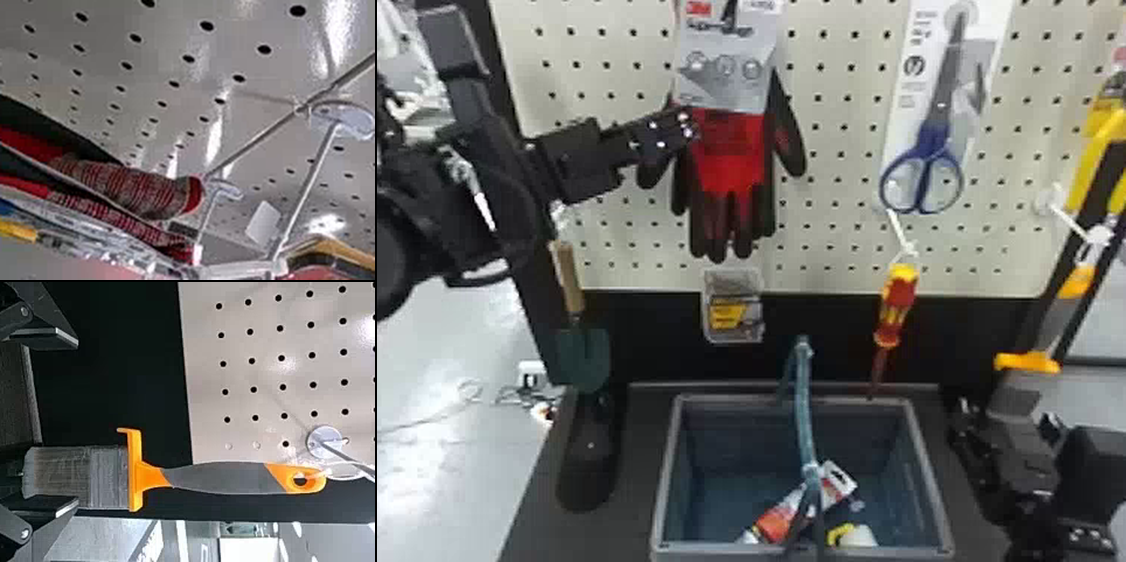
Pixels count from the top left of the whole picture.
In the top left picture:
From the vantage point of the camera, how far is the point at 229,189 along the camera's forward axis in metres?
0.39

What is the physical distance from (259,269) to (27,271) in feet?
7.86

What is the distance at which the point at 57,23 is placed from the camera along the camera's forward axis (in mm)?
216

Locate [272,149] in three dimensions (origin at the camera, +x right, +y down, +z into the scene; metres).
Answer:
(0.058, 0.007, 0.288)

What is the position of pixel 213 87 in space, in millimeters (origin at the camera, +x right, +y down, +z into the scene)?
(15, -30, 235)

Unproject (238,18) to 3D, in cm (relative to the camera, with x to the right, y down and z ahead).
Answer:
(2.2, -5.3, 18.0)

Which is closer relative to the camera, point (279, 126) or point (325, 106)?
point (325, 106)

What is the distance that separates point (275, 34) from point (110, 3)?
0.255 ft

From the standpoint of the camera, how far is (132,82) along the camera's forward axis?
25.2 cm

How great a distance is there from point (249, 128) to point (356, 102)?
0.07m

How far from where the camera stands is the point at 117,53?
228 mm

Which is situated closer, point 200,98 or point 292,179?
point 200,98

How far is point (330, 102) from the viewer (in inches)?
8.60

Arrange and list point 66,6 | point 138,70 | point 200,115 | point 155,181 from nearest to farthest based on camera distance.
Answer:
1. point 155,181
2. point 66,6
3. point 138,70
4. point 200,115

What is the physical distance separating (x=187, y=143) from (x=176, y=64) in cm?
10.4

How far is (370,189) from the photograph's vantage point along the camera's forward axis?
1.001 feet

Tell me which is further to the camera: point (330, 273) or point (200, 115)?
point (330, 273)

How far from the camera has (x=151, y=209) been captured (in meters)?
0.15

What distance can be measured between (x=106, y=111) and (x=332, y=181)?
17.7 centimetres

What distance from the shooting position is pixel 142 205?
0.15 meters

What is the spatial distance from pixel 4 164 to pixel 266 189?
267mm

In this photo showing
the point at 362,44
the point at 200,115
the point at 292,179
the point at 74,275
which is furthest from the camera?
the point at 74,275

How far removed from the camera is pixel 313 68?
199 millimetres
